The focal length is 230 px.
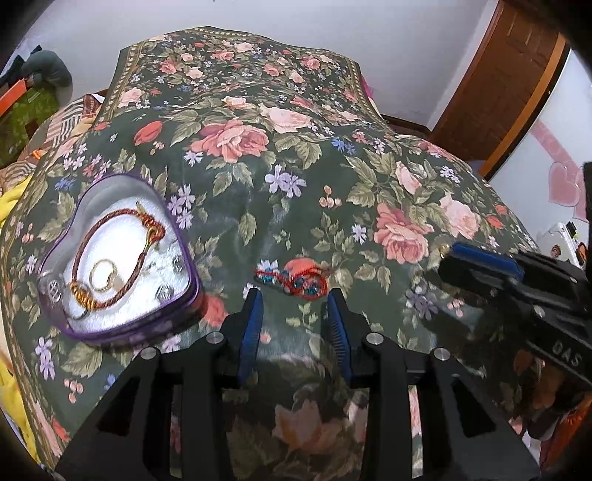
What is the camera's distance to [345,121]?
46.0 centimetres

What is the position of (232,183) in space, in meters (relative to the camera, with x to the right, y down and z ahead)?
(-0.042, -0.036, 0.142)

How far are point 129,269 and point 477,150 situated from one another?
201.6 cm

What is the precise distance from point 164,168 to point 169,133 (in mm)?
35

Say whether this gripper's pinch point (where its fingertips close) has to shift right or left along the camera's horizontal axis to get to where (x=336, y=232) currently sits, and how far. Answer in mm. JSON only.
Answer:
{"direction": "right", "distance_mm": 28}

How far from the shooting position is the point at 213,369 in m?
0.061

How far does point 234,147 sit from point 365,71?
167.0 cm

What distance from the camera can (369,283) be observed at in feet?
0.491

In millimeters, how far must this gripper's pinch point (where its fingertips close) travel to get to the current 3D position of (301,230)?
46

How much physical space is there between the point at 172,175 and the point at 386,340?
6.24 inches

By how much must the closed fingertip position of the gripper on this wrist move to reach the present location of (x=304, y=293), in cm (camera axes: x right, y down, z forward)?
(0.5, -0.2, 0.4)

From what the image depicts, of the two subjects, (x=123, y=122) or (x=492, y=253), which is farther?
(x=123, y=122)

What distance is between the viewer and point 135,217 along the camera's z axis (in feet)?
0.348

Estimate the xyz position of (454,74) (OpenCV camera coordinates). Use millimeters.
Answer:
(1400, -1455, 1250)

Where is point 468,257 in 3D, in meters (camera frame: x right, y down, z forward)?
(0.109, 0.012, 0.114)

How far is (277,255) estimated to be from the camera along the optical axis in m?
0.143

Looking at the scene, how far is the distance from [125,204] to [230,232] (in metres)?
0.071

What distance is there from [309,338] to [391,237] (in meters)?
0.105

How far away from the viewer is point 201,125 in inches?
6.20

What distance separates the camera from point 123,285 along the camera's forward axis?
0.279ft

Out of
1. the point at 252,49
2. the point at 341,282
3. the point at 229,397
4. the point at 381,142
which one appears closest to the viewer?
the point at 229,397

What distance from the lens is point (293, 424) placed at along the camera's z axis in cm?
8.7

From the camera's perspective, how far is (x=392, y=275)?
0.511ft

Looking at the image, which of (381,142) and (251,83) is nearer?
(381,142)

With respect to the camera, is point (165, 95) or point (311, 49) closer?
point (165, 95)

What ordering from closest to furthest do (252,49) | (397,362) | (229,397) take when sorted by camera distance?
(397,362), (229,397), (252,49)

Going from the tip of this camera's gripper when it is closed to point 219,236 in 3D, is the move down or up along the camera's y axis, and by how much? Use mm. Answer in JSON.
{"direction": "up", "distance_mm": 36}
